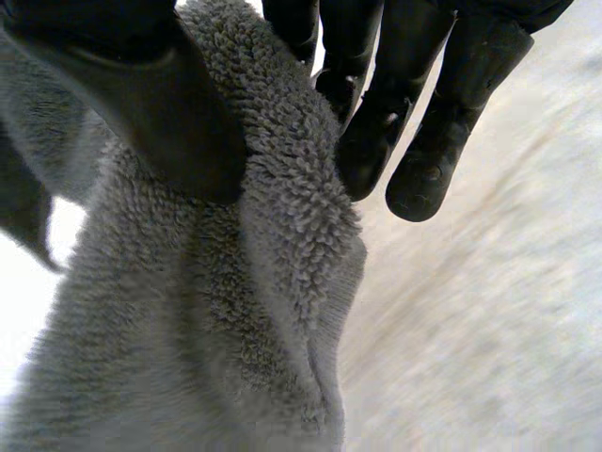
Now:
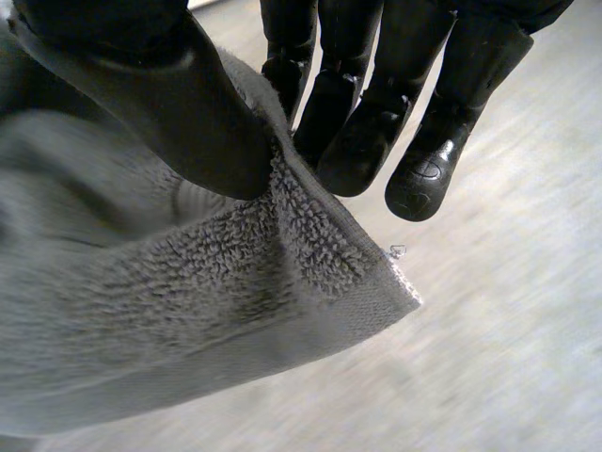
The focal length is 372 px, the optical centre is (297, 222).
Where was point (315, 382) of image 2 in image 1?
[550, 387]
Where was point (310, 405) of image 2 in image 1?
[552, 410]
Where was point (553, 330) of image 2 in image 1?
out of view
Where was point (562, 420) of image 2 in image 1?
out of view
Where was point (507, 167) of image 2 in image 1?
out of view
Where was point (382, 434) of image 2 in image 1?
out of view
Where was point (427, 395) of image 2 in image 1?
out of view
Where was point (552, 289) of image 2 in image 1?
out of view
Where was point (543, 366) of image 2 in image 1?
out of view
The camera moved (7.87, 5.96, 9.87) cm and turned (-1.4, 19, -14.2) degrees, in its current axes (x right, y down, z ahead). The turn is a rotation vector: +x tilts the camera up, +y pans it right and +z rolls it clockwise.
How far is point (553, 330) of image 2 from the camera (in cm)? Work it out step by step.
In image 1: out of view, so can't triangulate
Estimated depth: about 51.6 cm
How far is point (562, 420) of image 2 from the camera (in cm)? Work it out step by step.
In image 1: out of view, so can't triangulate
Estimated depth: about 47.1 cm
